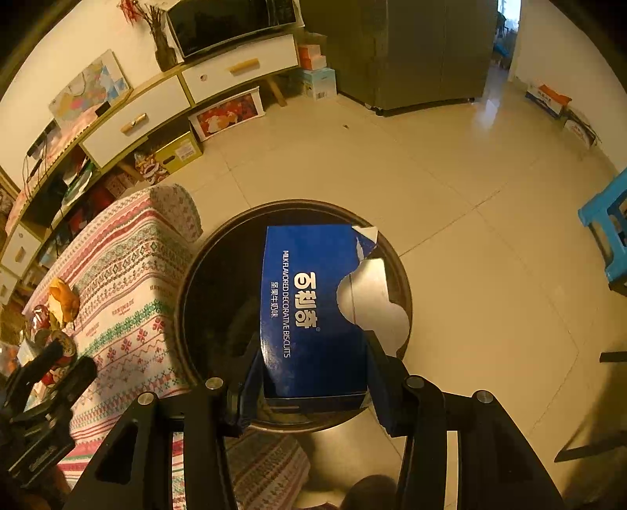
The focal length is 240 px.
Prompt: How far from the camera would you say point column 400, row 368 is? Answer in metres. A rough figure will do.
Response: 0.09 m

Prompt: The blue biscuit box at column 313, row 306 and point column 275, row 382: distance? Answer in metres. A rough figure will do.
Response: 0.04 m

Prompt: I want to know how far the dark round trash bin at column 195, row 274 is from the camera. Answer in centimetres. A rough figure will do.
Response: 26 cm

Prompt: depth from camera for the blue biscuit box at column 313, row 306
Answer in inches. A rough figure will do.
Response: 5 in

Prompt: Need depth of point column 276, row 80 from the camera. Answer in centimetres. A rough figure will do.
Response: 89 cm

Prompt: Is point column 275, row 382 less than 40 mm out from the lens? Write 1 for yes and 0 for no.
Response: 0

